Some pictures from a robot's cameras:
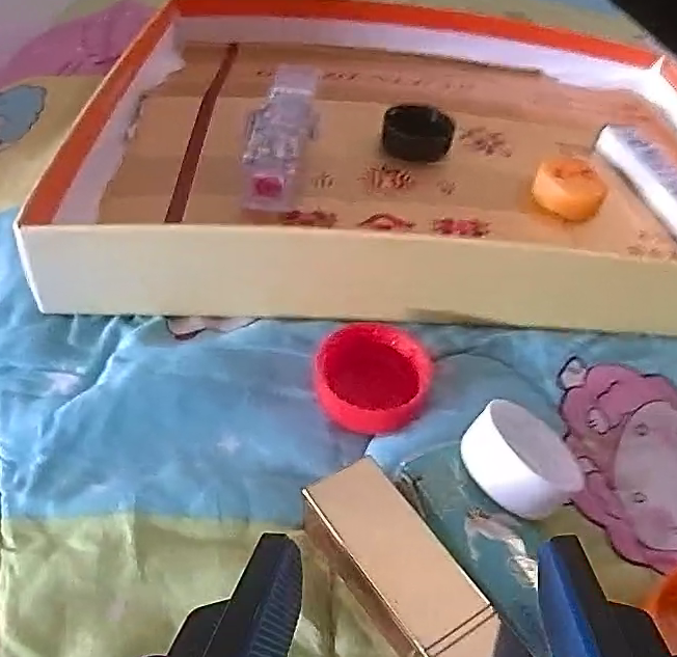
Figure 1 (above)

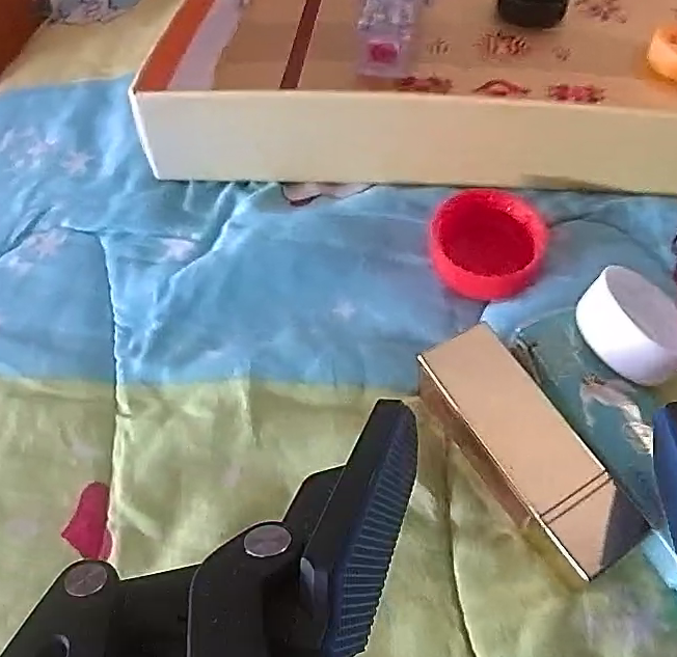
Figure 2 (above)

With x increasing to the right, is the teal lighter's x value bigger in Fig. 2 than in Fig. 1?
yes
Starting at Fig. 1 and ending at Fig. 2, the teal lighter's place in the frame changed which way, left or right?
right
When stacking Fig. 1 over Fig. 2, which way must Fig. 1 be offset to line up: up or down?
up
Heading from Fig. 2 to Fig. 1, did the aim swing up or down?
up
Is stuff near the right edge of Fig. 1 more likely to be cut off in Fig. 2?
yes
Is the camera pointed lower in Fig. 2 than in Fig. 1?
yes
